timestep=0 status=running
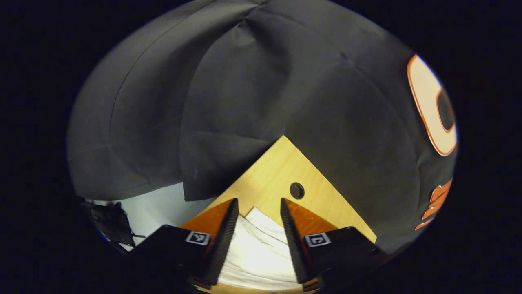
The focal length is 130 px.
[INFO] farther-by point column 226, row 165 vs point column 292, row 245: 446mm
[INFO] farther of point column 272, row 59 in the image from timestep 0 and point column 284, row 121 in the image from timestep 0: point column 284, row 121 in the image from timestep 0
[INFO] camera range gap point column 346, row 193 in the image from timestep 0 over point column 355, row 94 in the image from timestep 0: 196mm
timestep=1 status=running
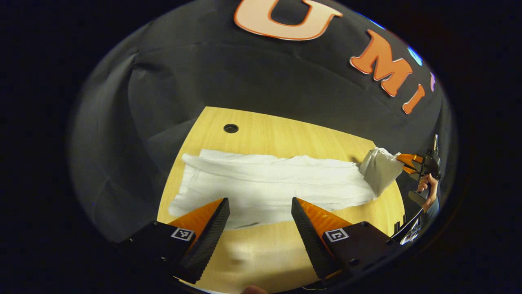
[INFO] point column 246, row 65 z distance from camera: 388mm
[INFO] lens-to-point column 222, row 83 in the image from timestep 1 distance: 456mm
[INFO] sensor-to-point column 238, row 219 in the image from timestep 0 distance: 240mm
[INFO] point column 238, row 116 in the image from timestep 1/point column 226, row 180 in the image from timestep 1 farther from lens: point column 238, row 116 in the image from timestep 1
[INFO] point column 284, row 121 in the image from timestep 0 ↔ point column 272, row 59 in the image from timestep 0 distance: 225mm
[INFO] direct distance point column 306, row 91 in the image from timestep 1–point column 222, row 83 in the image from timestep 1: 352mm
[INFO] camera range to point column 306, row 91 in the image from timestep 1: 478mm
